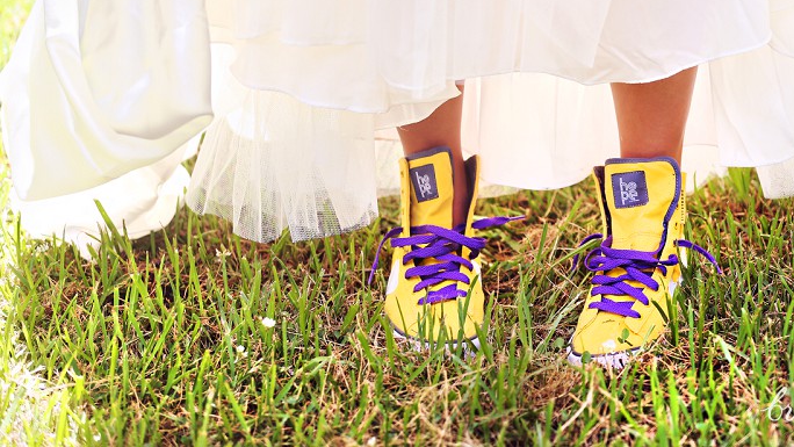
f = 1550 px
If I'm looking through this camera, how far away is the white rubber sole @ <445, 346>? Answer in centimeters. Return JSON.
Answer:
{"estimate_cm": 161.0}
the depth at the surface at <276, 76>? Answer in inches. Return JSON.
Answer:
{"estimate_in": 61.2}
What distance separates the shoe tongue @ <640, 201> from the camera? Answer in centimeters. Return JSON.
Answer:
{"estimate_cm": 166.8}
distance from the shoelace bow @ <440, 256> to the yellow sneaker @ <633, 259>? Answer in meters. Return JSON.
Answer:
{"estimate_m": 0.213}
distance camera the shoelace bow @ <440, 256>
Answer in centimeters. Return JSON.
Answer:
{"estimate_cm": 170.2}
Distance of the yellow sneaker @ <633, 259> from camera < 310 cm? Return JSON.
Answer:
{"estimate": true}
